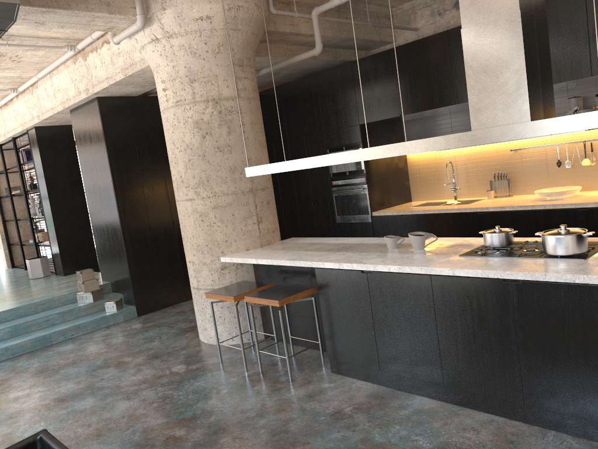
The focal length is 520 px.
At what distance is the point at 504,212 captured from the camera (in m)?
5.84

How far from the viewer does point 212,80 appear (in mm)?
5128

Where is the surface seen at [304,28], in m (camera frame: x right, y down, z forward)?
(0.07, -2.39, 6.33)

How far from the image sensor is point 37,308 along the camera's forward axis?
694 cm

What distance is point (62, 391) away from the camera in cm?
479

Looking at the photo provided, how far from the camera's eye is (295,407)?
379 centimetres

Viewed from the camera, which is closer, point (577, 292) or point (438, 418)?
point (577, 292)

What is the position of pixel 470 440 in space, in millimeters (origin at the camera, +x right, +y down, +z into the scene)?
(1011, 1268, 3044)

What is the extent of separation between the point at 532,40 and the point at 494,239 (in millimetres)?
1324

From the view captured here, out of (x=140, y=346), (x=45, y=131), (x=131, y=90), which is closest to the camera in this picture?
(x=140, y=346)

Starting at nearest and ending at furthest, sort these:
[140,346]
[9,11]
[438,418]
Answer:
[438,418]
[9,11]
[140,346]

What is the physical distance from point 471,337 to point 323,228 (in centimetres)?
478

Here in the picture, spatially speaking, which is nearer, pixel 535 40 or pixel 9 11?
pixel 535 40

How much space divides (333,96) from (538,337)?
508 cm

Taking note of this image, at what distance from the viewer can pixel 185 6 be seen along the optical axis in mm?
4808

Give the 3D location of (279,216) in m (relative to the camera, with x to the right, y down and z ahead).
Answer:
(-0.33, -0.14, 8.65)

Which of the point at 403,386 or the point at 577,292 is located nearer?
the point at 577,292

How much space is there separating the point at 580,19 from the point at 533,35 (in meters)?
2.39

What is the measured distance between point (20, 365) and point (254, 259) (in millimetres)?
3130

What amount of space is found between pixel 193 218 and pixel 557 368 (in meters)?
3.63

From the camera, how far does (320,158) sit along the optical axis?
4.24 metres

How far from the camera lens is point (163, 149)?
7487mm

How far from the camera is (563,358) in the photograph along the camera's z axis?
2885 millimetres
